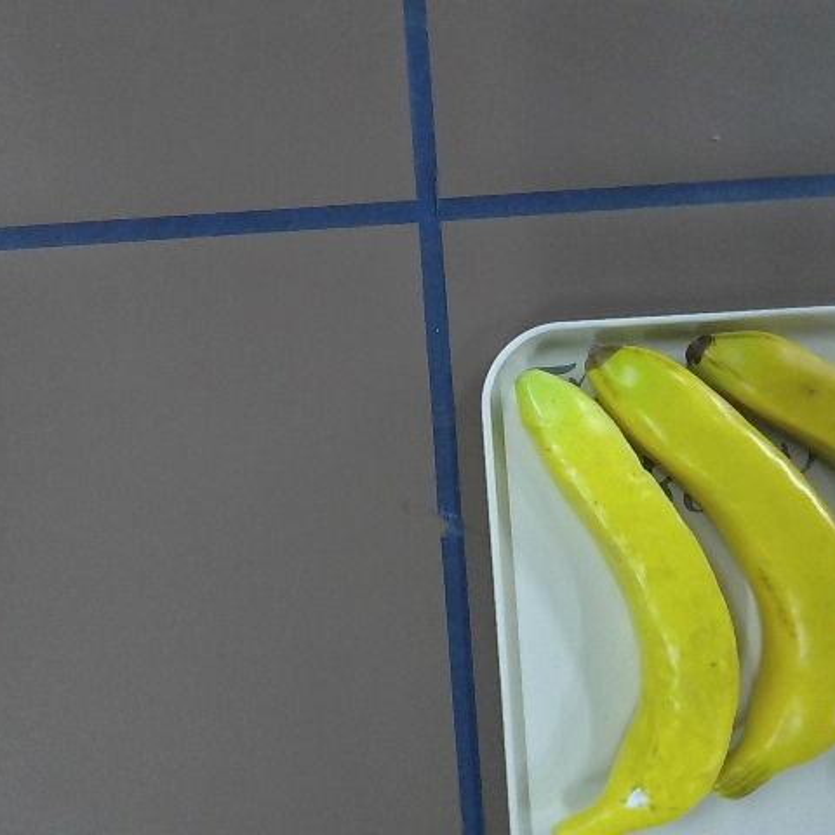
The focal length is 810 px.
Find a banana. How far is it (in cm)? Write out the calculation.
Position in the image: (801, 564)
Edge pixels: (695, 376), (812, 757)
Apparent size = sqrt((812 - 695)**2 + (757 - 376)**2) = 399 px
True size ~ 15.8 cm
Depth = focal length * true size / apparent size = 810 * 15.8 / 399 = 32.1 cm
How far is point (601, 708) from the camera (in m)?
0.349
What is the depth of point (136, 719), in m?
0.352
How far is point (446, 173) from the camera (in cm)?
35.5
